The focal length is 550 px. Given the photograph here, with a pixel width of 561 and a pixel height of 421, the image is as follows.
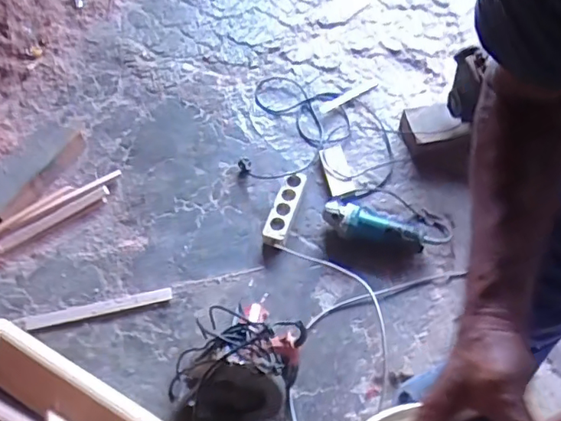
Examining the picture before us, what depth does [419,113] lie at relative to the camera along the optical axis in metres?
1.463

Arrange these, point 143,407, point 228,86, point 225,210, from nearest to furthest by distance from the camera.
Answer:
point 143,407 → point 225,210 → point 228,86

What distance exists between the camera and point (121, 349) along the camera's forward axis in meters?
1.226

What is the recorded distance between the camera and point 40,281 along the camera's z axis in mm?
1334

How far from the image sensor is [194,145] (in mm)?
1525

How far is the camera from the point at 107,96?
165.4 cm

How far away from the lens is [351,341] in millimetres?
1226

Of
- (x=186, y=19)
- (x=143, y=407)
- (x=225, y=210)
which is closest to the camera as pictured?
(x=143, y=407)

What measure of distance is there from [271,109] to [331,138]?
0.209 m

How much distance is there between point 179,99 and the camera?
1.623 meters

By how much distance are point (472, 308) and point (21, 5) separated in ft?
5.729

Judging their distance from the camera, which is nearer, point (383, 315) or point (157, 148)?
point (383, 315)

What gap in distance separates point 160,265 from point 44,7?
975 millimetres

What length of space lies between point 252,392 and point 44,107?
1.070m

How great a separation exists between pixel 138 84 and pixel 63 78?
0.229m

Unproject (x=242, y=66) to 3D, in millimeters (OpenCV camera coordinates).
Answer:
(-117, -448, 1715)

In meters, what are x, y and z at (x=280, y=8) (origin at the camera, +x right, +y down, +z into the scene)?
(0.000, -0.683, 1.857)

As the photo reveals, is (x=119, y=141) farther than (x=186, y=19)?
No

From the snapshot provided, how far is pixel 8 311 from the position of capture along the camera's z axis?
1.294 metres

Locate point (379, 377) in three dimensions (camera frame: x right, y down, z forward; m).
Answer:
(0.214, 0.359, 1.178)

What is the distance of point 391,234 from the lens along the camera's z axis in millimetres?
1303

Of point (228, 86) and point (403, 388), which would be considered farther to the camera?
point (228, 86)

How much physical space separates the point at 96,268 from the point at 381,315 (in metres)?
0.696
